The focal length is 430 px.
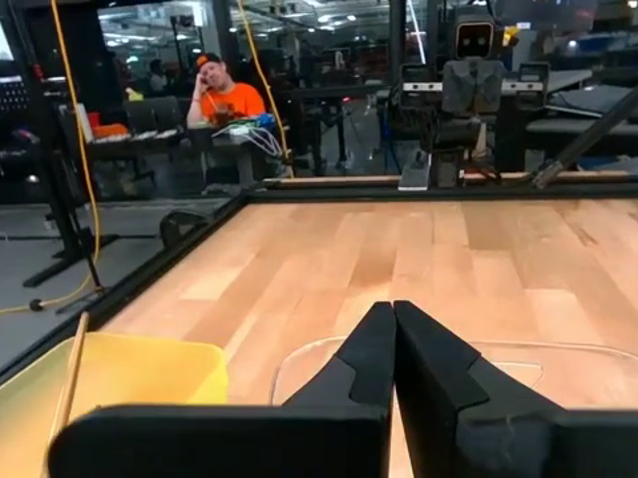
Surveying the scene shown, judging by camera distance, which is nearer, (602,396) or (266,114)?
(602,396)

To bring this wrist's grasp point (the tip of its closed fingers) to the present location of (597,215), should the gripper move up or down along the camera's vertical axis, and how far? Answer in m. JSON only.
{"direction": "up", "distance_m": 0.054}

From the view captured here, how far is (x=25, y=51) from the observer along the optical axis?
229.5 cm

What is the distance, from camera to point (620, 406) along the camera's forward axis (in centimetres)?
28.1

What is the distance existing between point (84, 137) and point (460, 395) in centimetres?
264.5

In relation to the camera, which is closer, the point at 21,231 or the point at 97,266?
the point at 97,266

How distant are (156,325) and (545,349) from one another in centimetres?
36.9

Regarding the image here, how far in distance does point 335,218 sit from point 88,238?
10.091 ft

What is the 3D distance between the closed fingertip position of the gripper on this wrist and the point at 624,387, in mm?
293

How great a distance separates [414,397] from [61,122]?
9.039 ft

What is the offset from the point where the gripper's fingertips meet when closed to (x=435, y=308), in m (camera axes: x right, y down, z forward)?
(0.099, 0.050, 0.315)

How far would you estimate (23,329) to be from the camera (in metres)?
2.308

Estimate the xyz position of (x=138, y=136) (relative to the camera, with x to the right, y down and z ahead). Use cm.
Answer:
(-95.7, -54.9, 236.9)

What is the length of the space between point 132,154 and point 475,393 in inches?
98.68

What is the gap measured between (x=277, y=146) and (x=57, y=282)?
166.2cm

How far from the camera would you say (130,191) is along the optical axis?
4352 mm

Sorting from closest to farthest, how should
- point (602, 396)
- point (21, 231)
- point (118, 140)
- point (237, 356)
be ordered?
point (602, 396), point (237, 356), point (118, 140), point (21, 231)

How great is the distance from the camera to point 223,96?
2.635 metres

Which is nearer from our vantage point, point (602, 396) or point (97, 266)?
point (602, 396)

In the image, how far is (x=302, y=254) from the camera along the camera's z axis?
57.9cm

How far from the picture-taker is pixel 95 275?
2.760 meters

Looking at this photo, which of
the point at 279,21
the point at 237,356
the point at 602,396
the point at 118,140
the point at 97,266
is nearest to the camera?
the point at 602,396

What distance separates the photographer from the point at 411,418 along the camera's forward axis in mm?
81

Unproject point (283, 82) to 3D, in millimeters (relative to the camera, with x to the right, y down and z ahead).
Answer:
(-278, -1256, 3503)

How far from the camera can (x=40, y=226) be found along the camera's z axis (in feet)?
13.074

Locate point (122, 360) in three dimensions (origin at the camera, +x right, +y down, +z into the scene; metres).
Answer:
(-0.143, 0.089, 0.323)

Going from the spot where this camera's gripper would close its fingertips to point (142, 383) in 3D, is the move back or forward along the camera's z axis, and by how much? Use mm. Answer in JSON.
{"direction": "forward", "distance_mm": 216}
